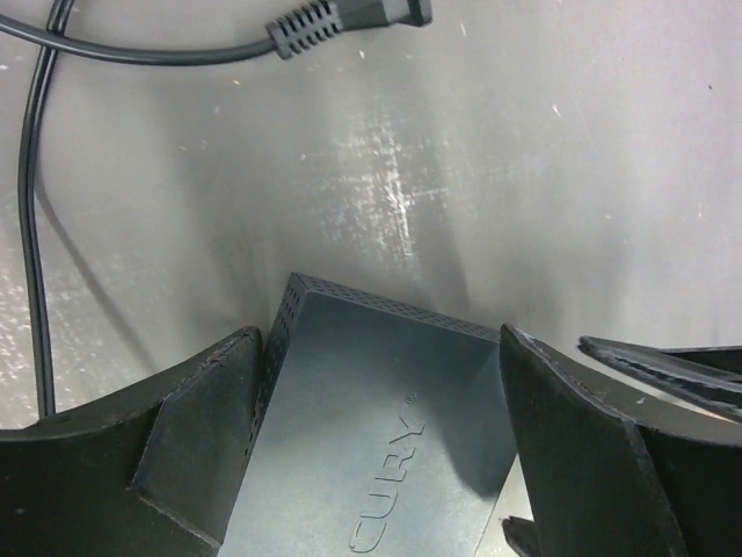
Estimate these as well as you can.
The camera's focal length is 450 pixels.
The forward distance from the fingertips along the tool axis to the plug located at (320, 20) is 4.7 cm.
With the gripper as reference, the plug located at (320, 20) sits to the left.
